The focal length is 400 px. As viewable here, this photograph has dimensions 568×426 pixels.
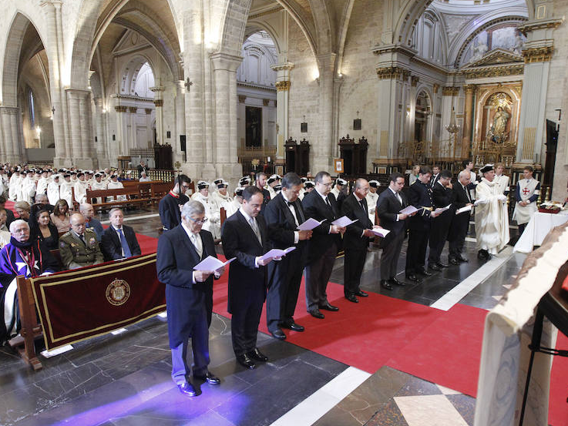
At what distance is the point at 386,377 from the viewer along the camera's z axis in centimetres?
357

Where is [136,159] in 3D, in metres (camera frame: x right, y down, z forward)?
(-12.25, -4.42, 33.25)

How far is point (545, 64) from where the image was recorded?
14861 mm

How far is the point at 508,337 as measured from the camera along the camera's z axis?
1.21m

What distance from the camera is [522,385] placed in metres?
1.69

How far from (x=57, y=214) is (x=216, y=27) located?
28.6 ft

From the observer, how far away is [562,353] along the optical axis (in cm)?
159

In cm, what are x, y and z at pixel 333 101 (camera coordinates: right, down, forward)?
(250, -568, 2055)

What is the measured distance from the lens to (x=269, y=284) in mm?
4645

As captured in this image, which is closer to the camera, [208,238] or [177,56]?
[208,238]

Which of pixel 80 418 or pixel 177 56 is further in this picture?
pixel 177 56

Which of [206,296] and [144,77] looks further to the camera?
[144,77]

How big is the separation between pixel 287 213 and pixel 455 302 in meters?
3.00

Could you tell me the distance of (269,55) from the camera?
3199 cm

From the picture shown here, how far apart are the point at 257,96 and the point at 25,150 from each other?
21.4 metres

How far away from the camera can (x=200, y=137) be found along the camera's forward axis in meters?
13.5

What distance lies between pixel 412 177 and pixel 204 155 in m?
8.47

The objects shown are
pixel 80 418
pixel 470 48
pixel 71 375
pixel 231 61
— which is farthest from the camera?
pixel 470 48

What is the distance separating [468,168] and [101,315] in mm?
7016

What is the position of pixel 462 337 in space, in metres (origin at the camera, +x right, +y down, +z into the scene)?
(2.09, 1.47, 4.72)

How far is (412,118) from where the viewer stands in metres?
21.2

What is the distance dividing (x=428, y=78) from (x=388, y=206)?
20.5 metres

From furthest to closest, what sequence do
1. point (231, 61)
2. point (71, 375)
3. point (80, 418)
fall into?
point (231, 61), point (71, 375), point (80, 418)
